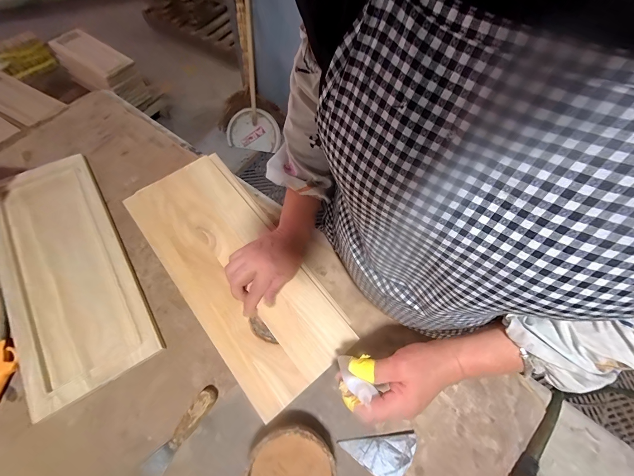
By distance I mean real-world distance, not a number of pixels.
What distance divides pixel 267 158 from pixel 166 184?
110.0 cm

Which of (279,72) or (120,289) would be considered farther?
(279,72)

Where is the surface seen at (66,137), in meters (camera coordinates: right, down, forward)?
(-0.548, -0.219, 0.613)

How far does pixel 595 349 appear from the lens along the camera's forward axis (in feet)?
0.866

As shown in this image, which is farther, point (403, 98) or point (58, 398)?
point (58, 398)

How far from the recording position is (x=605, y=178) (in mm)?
133

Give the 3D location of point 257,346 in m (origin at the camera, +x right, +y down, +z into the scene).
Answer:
(-0.091, 0.166, 0.427)

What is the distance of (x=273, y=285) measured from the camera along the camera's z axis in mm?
438

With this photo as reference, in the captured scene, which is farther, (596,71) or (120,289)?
(120,289)

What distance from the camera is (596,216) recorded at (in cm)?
14.0

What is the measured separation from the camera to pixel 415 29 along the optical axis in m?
0.155

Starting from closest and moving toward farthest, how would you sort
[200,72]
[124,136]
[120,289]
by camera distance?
[120,289]
[124,136]
[200,72]

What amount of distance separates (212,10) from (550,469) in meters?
2.448

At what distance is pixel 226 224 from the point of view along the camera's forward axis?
0.505 meters

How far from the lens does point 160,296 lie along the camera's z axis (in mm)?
491

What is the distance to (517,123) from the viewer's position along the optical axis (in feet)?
0.465

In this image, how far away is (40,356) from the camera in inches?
16.66

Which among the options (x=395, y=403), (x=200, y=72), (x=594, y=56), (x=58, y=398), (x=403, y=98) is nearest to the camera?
(x=594, y=56)

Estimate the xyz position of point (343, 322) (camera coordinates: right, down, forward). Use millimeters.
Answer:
(43, 135, 446)

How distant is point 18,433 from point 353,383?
49.2cm

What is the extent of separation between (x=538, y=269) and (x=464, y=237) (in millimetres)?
43

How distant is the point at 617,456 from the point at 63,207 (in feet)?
3.448

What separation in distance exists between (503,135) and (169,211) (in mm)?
513
